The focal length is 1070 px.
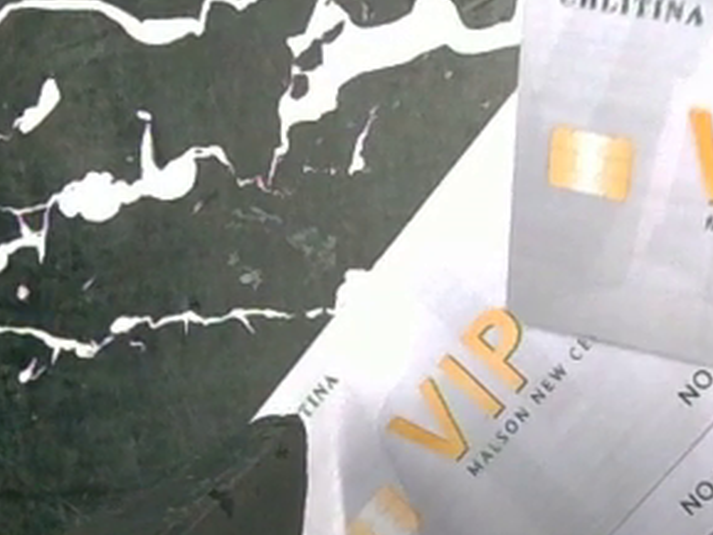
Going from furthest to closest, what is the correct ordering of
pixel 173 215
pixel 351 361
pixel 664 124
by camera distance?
pixel 173 215 > pixel 351 361 > pixel 664 124

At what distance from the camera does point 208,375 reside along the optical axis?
0.624ft

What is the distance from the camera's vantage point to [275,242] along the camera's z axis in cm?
18.4

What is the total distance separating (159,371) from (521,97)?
0.082 m

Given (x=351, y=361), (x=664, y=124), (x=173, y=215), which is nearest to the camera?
(x=664, y=124)

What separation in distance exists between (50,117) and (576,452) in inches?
4.43

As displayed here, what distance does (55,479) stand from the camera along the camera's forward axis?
0.670 feet

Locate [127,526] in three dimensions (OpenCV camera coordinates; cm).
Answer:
(-2.2, 2.5, 10.6)

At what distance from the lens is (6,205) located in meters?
0.207

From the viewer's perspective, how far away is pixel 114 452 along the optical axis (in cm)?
19.9

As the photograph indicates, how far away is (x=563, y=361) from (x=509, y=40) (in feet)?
0.167

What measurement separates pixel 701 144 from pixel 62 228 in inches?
4.55

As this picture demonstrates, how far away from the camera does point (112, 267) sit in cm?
19.8

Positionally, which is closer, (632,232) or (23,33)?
(632,232)

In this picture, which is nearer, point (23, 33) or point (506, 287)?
point (506, 287)

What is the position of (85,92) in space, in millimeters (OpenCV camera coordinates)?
(-47, -31, 200)

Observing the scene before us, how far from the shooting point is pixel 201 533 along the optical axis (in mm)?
107

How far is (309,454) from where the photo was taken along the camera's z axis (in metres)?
0.172

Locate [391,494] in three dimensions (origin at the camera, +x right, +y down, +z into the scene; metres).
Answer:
(0.006, 0.036, 0.167)

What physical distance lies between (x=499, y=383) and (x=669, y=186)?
0.127 feet

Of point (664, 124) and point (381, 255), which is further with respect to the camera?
point (381, 255)

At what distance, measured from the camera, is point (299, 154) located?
182 millimetres

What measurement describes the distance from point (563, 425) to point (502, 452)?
0.011 m
